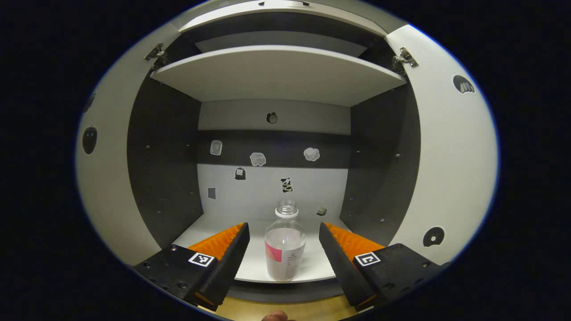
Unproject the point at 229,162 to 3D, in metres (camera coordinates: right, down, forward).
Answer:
(-0.165, -0.004, 0.410)

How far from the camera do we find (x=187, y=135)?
13.22 inches

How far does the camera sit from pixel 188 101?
12.02 inches

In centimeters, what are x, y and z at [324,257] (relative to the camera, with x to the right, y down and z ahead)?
(9.4, 24.7, 25.3)

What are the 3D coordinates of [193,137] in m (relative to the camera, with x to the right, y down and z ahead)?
(-0.282, -0.089, 0.373)

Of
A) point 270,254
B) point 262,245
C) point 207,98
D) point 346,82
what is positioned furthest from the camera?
point 207,98

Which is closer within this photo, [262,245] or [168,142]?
[168,142]

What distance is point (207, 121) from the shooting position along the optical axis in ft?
1.277

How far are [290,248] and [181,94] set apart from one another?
1.454ft

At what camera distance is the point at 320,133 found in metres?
0.402

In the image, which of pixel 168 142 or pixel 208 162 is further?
pixel 208 162

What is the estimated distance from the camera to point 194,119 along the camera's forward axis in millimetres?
359

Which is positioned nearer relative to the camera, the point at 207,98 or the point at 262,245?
the point at 262,245

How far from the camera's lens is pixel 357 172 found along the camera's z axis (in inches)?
14.32

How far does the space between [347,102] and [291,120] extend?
7.07 inches

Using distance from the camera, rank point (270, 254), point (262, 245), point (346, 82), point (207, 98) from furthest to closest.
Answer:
point (207, 98) → point (262, 245) → point (346, 82) → point (270, 254)

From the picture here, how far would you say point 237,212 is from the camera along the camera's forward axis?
1.434 ft

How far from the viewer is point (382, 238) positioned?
7.90 inches

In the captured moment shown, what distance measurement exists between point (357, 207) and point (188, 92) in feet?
1.922

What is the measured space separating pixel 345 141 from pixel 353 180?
13.6 centimetres

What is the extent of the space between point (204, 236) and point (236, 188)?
0.201m

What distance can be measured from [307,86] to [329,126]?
0.161 metres

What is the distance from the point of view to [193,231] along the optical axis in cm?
30.9
